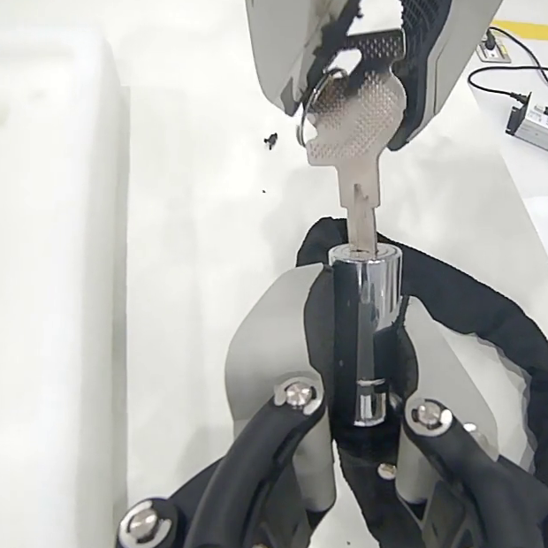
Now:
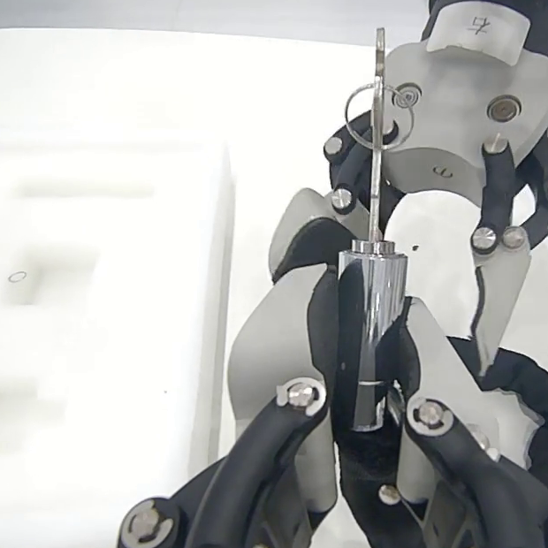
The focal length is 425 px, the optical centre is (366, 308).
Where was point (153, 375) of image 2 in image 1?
[23, 386]
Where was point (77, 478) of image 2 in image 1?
out of view
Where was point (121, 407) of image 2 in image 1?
out of view
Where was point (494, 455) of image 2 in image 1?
on the gripper
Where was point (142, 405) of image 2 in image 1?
[11, 431]
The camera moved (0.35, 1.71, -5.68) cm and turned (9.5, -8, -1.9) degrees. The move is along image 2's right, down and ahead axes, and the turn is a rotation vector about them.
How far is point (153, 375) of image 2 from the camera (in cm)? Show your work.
Match in image 1: (23, 386)
Lens distortion: too large to triangulate
Depth ≈ 22.4 cm
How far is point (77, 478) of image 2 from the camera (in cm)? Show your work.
Match in image 1: out of view, so can't triangulate
Depth ≈ 19.1 cm
